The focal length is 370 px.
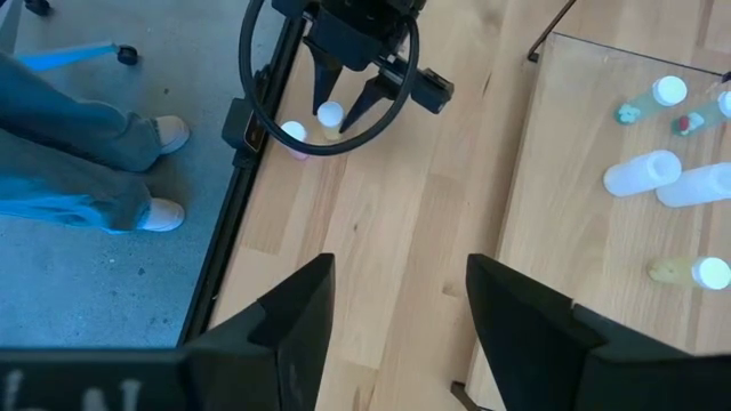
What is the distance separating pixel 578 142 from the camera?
0.40m

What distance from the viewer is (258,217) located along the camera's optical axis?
427mm

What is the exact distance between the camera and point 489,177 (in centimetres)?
43.3

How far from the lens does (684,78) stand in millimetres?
408

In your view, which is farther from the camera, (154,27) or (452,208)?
(154,27)

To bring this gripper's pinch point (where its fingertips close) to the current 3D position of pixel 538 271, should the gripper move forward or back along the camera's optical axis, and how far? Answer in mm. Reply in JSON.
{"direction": "forward", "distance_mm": 264}

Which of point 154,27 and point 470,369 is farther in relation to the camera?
point 154,27

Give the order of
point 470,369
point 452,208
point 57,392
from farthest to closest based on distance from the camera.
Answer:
point 452,208
point 470,369
point 57,392

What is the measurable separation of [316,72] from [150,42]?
4.344 ft

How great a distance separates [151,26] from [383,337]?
1490 millimetres

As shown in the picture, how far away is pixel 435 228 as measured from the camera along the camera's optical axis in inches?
16.66

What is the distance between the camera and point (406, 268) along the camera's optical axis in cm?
41.6

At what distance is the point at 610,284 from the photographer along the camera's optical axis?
0.37 meters

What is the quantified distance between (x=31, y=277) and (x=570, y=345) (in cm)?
163.6

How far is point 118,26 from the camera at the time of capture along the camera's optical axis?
1.36 metres

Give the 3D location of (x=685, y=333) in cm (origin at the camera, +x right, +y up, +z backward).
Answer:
(31.8, -12.9, -36.4)

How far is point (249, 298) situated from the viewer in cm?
41.2

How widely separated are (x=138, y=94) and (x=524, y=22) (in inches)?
52.66

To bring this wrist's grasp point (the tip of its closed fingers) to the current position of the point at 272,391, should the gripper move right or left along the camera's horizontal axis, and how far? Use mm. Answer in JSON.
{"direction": "left", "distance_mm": 24}

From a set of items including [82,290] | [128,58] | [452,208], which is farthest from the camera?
[128,58]

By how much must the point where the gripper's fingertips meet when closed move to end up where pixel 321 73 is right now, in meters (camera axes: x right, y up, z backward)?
(-0.053, 0.143, -0.246)

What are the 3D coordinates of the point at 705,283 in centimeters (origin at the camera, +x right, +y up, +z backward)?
(28.9, -6.8, -31.2)

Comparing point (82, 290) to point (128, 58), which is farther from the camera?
point (128, 58)

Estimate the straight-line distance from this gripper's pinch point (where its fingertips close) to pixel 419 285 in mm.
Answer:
316

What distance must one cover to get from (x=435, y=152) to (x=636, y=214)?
219 mm

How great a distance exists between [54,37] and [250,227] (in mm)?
1518

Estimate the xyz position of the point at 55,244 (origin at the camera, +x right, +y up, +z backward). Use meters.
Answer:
(-1.043, -0.139, -1.231)
